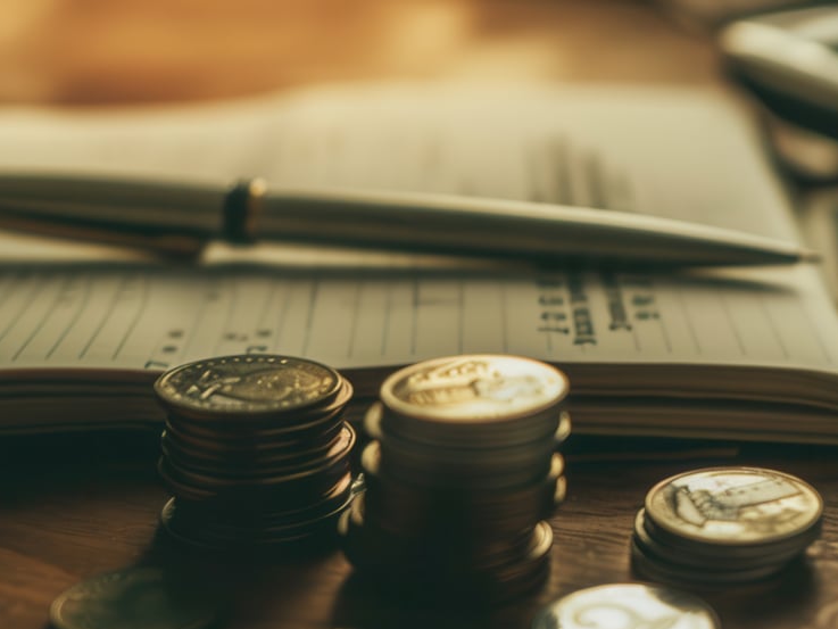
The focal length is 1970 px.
Input: which is deeper the coin lying flat seen at (247, 385) or the pen barrel seen at (503, 230)
Format: JSON
Output: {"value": "pen barrel"}
Input: What's the biggest dimension of the coin lying flat seen at (247, 385)? (in centimeters) Format: JSON
Output: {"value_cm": 2.3}
Input: The gold coin stack seen at (462, 477) width? (in centimeters) Format: JSON
Output: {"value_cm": 2.2}
Input: Find the distance between the gold coin stack seen at (462, 477) and the camera. (in centimeters) Format: JSON
Output: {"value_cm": 22.5}
